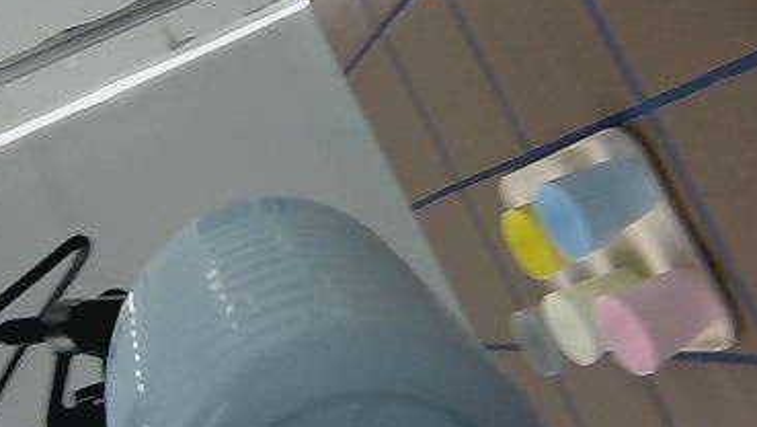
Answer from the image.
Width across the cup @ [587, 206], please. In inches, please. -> 2.4in
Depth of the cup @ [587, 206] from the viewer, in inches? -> 32.5in
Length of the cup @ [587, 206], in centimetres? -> 10.3cm
